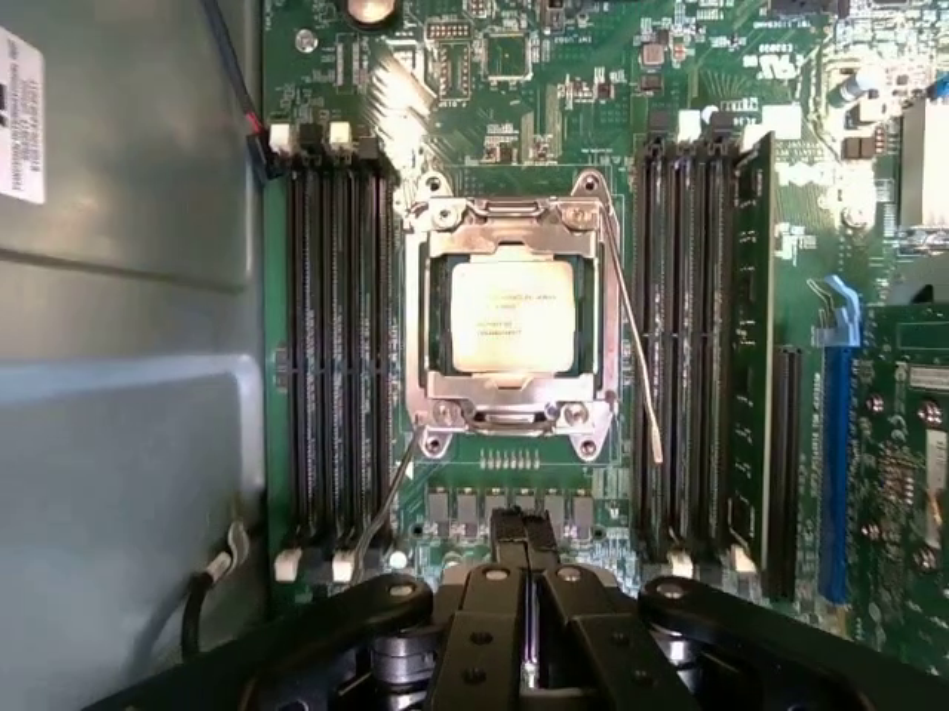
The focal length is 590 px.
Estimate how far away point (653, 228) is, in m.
0.203
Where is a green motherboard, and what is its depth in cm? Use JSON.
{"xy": [504, 88], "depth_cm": 20.6}
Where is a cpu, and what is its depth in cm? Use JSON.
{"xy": [513, 311], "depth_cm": 20.1}
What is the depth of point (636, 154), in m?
0.202
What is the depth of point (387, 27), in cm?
20.7
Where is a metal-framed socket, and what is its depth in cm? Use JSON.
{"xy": [513, 414], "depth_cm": 20.4}
